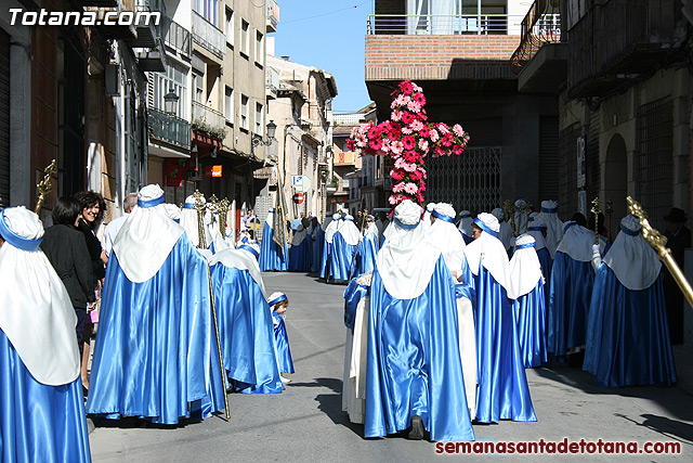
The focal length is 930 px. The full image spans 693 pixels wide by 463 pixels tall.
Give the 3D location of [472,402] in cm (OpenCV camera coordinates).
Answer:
(102, 138, 745)

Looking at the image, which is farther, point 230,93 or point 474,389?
point 230,93

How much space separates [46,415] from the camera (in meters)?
5.14

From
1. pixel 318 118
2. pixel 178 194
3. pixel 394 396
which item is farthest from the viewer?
pixel 318 118

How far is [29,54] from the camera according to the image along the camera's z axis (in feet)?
36.3

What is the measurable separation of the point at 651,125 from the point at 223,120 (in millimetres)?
21535

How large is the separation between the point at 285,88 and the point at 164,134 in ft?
92.1

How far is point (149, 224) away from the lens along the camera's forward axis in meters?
7.62

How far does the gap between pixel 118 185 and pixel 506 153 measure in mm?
11020

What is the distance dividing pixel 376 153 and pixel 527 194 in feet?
39.5

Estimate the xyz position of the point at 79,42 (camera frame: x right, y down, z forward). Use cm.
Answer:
(-403, -284, 1397)

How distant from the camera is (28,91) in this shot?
10.9m

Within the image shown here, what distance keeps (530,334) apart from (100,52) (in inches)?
365

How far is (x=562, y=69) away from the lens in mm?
19594

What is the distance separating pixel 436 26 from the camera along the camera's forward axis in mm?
24094

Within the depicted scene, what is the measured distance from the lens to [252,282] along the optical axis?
918 cm

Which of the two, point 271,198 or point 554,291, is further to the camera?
point 271,198

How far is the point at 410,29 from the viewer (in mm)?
24203

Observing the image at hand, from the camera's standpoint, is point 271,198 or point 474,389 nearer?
point 474,389

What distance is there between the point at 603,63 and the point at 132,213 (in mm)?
9823

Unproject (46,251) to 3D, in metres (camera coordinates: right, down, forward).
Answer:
(-2.48, 0.16, 7.64)

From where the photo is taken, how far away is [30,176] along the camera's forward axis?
36.1 ft

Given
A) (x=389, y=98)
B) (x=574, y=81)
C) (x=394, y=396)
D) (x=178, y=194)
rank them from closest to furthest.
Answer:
(x=394, y=396), (x=574, y=81), (x=389, y=98), (x=178, y=194)
